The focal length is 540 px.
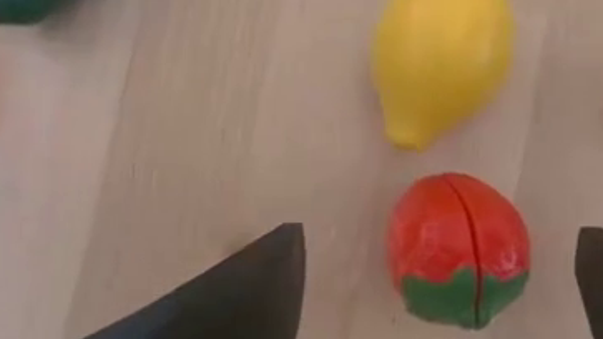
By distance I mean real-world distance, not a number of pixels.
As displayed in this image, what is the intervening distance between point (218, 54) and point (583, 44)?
13.0 cm

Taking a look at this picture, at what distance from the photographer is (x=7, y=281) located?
19.9 cm

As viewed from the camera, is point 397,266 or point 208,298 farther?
point 397,266

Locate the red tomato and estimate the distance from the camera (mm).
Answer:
(459, 250), 142 mm

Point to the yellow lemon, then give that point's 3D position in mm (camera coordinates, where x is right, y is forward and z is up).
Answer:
(439, 47), at (38, 146, 34)

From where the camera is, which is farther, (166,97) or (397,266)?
(166,97)

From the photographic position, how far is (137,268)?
0.637ft

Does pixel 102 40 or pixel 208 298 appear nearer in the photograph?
pixel 208 298

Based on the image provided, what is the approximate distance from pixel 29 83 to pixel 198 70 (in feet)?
0.191

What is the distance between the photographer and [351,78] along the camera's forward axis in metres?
0.190

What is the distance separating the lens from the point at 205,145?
194 mm

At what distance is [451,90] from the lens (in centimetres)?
15.0

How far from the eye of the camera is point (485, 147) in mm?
183

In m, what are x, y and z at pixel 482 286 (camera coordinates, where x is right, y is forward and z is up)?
(0.049, 0.141, -0.032)

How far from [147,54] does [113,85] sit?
1.6 centimetres

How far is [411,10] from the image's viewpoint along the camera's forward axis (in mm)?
151

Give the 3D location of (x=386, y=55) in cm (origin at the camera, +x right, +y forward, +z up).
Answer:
(2.5, 15.5, 3.3)

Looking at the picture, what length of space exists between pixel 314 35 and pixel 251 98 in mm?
31

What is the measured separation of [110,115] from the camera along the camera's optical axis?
0.199 metres
